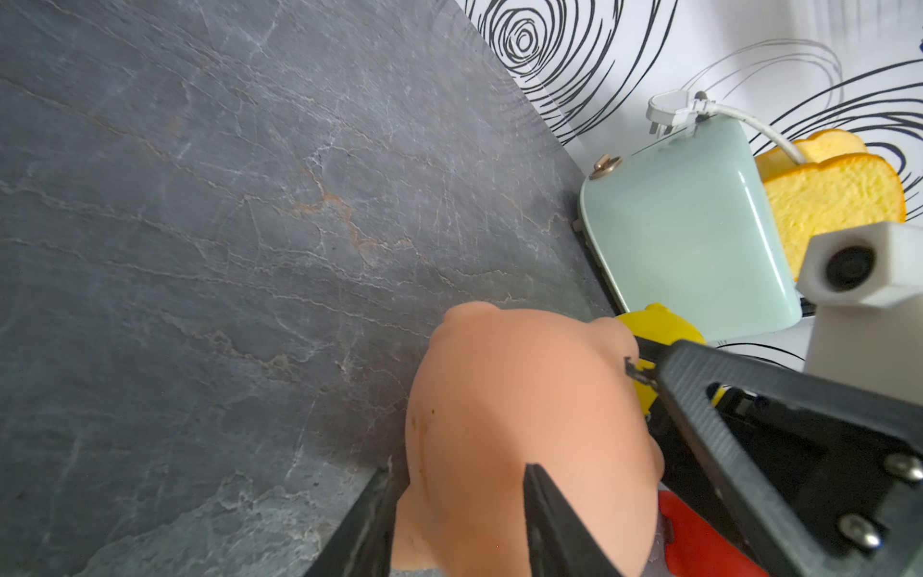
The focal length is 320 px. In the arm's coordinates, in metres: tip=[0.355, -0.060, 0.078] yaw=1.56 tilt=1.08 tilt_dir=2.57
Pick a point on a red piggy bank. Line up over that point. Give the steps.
Red piggy bank: at (699, 539)
Going straight down, the gripper lands at: (342, 458)
Gap right in the image: about 0.368 m
Gap up in the image: about -0.087 m
Image right, in the arm's axes = (cos(yaw), sin(yaw)) = (cos(1.56), sin(1.56)) = (0.011, 1.000)
Image up, in the arm's axes = (-sin(yaw), cos(yaw)) = (-1.000, 0.011)
Move = gap right * image right + gap up * image up = 0.368 * (0.011, 1.000) + (-0.087) * (-1.000, 0.011) = (0.091, 0.367) m
New position = tip + move = (0.355, -0.060) + (0.091, 0.367) = (0.446, 0.307) m
Length of the move = sqrt(0.091^2 + 0.367^2) = 0.378 m
Lined up to begin with (within 0.02 m)? 0.378 >= 0.02, so no
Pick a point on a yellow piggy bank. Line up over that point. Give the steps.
Yellow piggy bank: at (659, 324)
Going straight down, the gripper lands at: (342, 458)
Gap right in the image: about 0.229 m
Gap up in the image: about 0.086 m
Image right, in the arm's axes = (cos(yaw), sin(yaw)) = (cos(1.56), sin(1.56)) = (0.011, 1.000)
Image up, in the arm's axes = (-sin(yaw), cos(yaw)) = (-1.000, 0.011)
Move = gap right * image right + gap up * image up = 0.229 * (0.011, 1.000) + 0.086 * (-1.000, 0.011) = (-0.083, 0.230) m
New position = tip + move = (0.355, -0.060) + (-0.083, 0.230) = (0.272, 0.170) m
Length of the move = sqrt((-0.083)^2 + 0.230^2) = 0.245 m
Lined up to begin with (within 0.02 m)? 0.245 >= 0.02, so no
